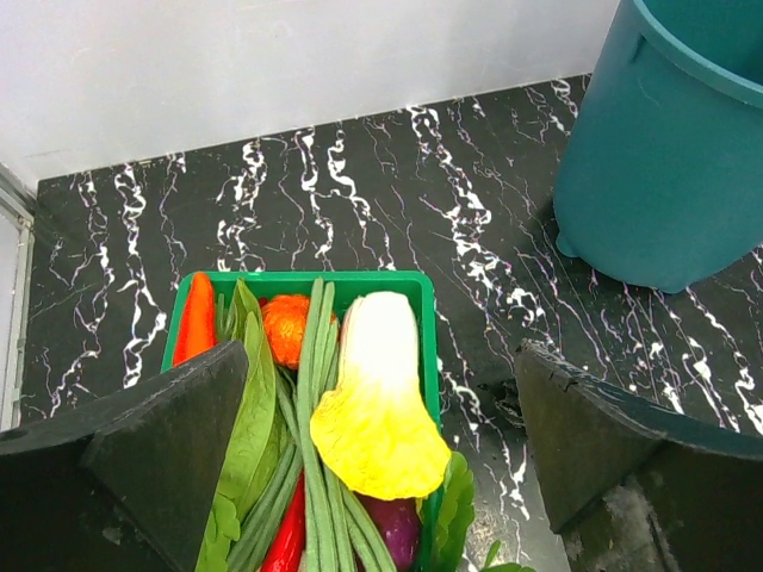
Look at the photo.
### The yellow-white vegetable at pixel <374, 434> is fixed in place; which horizontal direction should the teal trash bin at pixel <658, 191> be shifted to reach it?
a) left b) right
a) left

### Looking at the frame, which way is the yellow-white vegetable from the teal trash bin at pixel <658, 191>, up or down?
a) down b) up
a) down

### Is it true that advancing the gripper 10 centimetres would make its fingertips undershoot the yellow-white vegetable?
a) No b) Yes
a) No

